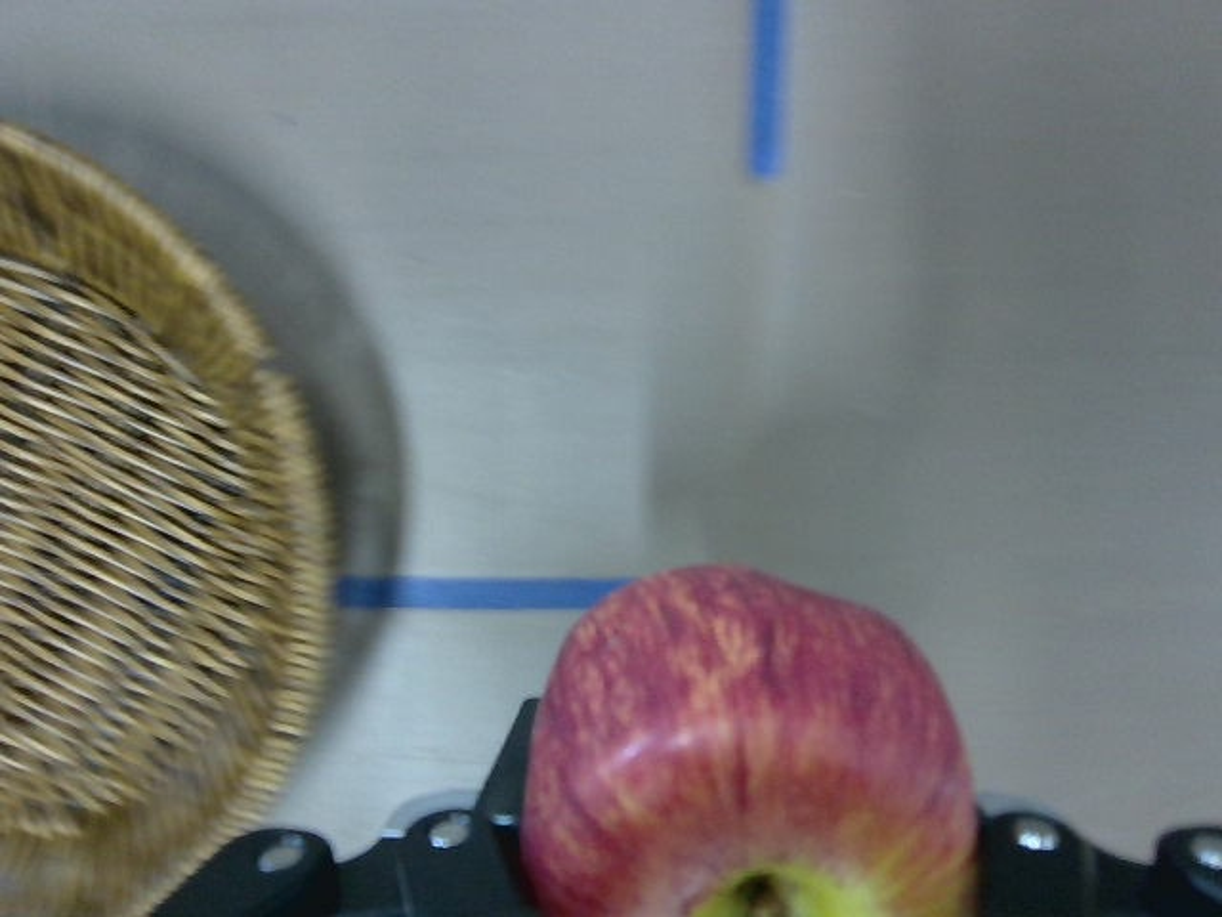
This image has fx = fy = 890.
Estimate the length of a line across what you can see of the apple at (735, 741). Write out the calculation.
Actual span: about 5.5 cm
Edges: (531, 741), (961, 741)
Span in the image = 961 - 531 = 430 px
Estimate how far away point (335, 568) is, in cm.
27.2
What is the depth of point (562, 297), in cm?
25.7
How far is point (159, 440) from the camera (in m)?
0.26
